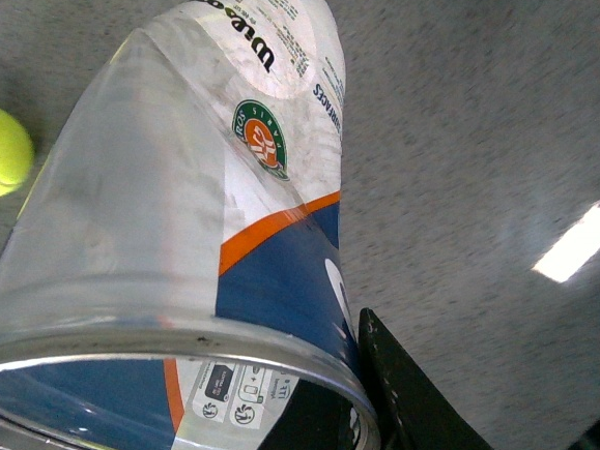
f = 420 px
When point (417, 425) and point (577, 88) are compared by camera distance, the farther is point (577, 88).
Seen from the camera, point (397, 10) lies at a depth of 29.1 cm.
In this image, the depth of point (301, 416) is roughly 6.4 cm.
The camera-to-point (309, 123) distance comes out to 14.2 cm.
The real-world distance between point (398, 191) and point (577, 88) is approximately 14.5 cm.
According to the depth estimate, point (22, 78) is 31.5 cm from the camera.
